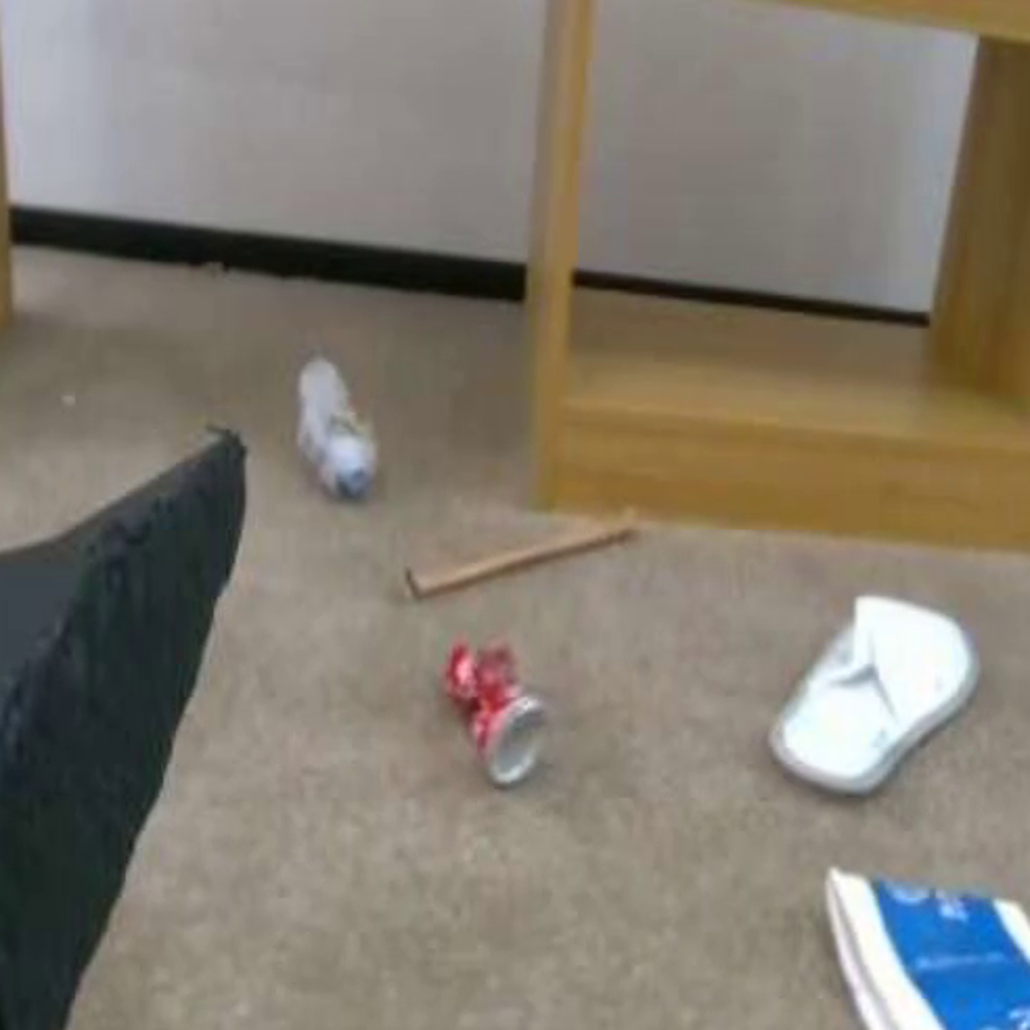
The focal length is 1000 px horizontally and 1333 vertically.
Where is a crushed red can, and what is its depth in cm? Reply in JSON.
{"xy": [505, 717], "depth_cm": 63.5}
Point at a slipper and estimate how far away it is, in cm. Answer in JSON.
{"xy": [894, 675], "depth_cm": 77.5}
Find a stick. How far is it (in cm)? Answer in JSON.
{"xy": [428, 580], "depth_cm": 84.0}
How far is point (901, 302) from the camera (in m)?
1.64
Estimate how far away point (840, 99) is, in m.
1.56
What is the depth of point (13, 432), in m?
0.99
